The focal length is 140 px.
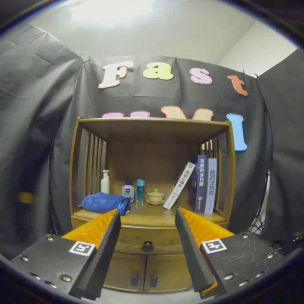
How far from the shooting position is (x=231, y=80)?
3.131ft

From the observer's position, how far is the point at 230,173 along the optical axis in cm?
41.7

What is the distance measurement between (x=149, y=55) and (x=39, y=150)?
4.051ft

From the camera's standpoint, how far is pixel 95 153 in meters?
0.622

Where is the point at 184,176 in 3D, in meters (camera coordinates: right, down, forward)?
(0.141, 0.117, 0.575)

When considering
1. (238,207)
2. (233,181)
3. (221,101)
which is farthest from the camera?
(221,101)

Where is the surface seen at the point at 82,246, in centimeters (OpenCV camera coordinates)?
(-4.3, 6.5, 5.6)

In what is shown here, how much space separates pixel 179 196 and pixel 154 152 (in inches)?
12.26

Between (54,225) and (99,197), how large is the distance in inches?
22.25

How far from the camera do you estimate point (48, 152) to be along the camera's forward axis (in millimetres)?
671

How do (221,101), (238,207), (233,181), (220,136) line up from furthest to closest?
(221,101) > (238,207) > (220,136) > (233,181)

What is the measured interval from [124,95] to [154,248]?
3.198ft

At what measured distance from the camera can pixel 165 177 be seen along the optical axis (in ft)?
2.460

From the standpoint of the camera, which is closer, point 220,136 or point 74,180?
point 74,180

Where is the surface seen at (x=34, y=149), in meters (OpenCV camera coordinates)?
(-0.635, -0.024, 0.547)

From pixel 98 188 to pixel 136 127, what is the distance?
394 millimetres

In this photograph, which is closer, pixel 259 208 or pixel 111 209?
pixel 111 209

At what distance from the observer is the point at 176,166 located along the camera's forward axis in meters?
0.762

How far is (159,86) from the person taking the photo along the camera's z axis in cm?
87.6

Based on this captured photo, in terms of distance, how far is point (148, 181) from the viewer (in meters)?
0.746

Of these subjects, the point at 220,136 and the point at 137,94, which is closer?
the point at 220,136

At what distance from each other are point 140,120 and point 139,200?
0.448 metres

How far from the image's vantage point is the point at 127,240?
0.364 metres
